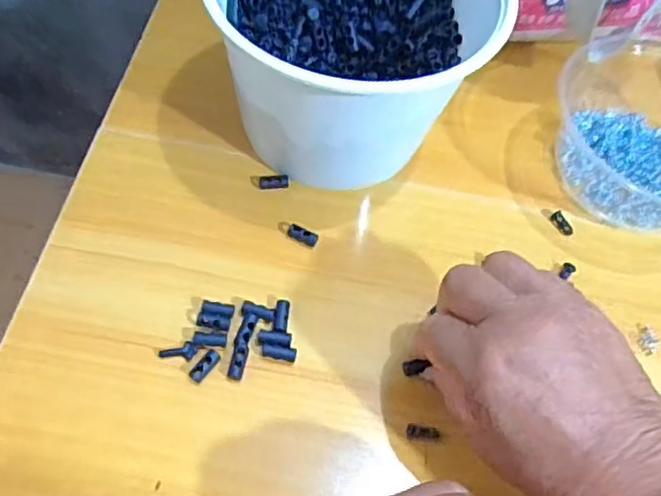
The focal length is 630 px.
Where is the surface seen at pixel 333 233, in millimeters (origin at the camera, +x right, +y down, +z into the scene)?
(2, -9, 388)

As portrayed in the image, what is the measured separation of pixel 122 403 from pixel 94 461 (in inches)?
1.21

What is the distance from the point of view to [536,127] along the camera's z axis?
1.473 ft

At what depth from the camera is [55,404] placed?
31.4 centimetres

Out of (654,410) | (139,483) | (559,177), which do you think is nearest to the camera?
(654,410)

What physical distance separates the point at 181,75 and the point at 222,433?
254mm

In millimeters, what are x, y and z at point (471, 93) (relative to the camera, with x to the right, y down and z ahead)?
(100, -110, 462)

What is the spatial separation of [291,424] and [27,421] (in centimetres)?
13.2

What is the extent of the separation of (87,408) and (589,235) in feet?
1.02

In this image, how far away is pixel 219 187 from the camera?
1.298 ft

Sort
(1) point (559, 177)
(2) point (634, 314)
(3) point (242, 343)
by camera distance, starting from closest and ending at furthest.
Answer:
(3) point (242, 343)
(2) point (634, 314)
(1) point (559, 177)

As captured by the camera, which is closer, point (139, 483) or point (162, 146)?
point (139, 483)

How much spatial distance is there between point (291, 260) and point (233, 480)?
0.13m

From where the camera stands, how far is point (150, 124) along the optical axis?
0.42m

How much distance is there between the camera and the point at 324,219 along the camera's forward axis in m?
0.39

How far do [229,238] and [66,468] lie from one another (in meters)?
0.15

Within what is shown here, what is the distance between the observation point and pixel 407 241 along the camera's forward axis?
391 mm

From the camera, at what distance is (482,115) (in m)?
0.45

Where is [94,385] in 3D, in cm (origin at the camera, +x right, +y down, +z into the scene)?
(-12.3, 7.2, 32.3)

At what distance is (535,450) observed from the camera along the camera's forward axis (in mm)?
261

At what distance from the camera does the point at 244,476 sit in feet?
1.01

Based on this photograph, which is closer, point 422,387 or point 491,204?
point 422,387
